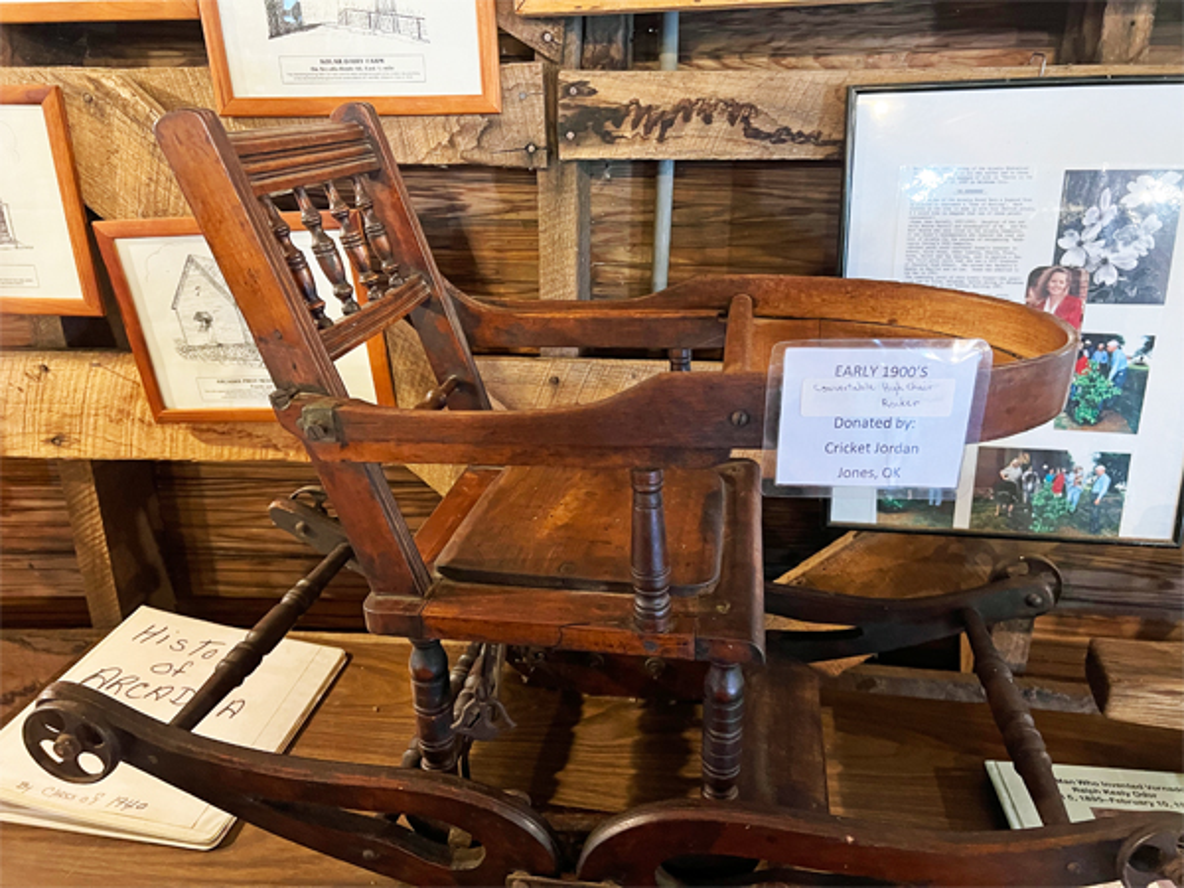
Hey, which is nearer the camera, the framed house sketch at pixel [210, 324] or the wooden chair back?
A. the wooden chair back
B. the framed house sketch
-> A. the wooden chair back
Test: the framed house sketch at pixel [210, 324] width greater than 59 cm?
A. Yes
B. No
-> B. No
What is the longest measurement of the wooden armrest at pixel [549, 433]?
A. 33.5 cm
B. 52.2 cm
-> A. 33.5 cm
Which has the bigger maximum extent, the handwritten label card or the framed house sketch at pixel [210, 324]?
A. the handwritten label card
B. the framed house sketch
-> B. the framed house sketch
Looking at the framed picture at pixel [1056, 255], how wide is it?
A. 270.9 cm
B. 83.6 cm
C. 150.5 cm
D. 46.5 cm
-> D. 46.5 cm
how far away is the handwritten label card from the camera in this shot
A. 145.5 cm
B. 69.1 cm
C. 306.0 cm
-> B. 69.1 cm
